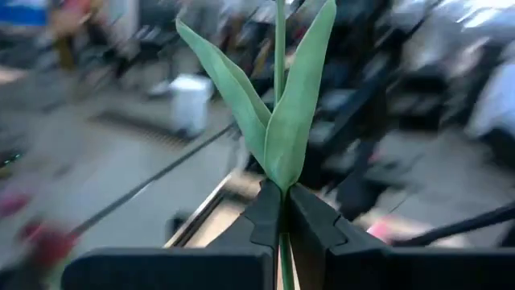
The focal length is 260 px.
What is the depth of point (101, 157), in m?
2.51
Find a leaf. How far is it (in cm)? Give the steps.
Pixel: (288, 128)
Edge pixels: (284, 91), (317, 98)
Size in pixels = √((317 - 284)² + (98 - 91)²) = 34 px
True size ≈ 1.4 cm
Distance from the camera = focal length × true size / size in pixels = 260 × 1.4 / 34 = 10.7 cm
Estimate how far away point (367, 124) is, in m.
0.24
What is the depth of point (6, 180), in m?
2.01
